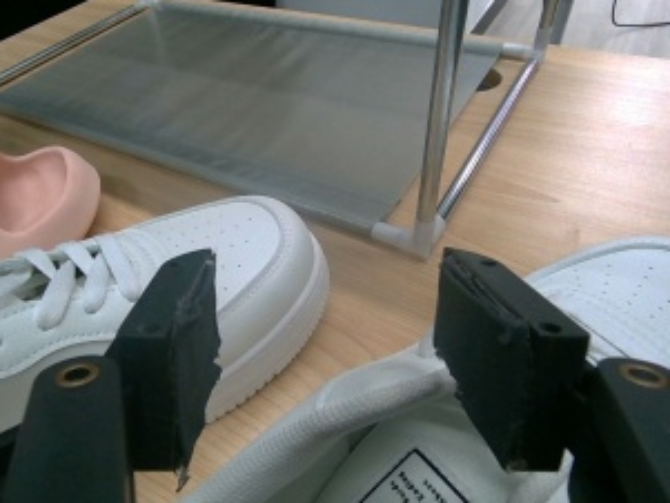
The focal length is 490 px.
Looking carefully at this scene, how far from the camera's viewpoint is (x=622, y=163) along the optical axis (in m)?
0.334

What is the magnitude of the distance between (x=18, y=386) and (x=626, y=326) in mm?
199

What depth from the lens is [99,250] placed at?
0.195 metres

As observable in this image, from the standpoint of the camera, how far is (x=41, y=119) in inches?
16.03

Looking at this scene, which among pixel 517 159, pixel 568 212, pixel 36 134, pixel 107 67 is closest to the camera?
pixel 568 212

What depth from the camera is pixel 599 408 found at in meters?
0.068

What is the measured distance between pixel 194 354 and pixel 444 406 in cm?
9.6

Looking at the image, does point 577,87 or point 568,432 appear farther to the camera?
point 577,87

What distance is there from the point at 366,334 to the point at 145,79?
355mm

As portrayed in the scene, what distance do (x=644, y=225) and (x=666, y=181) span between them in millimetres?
48

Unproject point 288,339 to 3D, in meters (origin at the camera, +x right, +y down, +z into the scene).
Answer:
(-0.022, 0.041, 0.222)

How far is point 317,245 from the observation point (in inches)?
9.45

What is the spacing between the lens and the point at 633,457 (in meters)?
0.058

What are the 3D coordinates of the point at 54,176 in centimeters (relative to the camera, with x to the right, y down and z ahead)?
(-18.5, -4.9, 30.2)

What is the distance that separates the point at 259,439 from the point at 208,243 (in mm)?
113

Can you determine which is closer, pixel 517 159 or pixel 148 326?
pixel 148 326

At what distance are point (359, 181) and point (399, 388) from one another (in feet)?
0.766

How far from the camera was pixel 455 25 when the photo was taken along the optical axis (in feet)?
0.630

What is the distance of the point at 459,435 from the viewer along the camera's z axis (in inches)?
5.75

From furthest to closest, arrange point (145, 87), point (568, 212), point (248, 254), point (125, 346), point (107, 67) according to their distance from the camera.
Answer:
point (107, 67) > point (145, 87) > point (568, 212) > point (248, 254) > point (125, 346)

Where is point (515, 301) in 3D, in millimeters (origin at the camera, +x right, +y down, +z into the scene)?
(28, 8, 80)

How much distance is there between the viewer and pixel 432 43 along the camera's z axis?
46.4 cm
